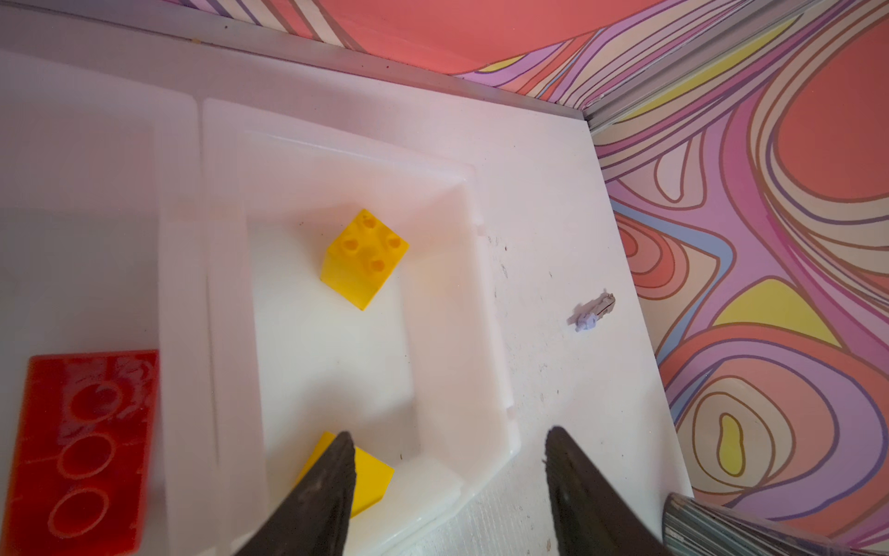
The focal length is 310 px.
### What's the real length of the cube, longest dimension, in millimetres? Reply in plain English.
close to 46 mm

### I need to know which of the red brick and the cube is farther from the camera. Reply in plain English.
the cube

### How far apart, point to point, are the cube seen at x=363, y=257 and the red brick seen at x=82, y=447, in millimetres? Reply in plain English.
roughly 117 mm

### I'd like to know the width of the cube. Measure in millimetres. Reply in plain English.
33 mm wide.

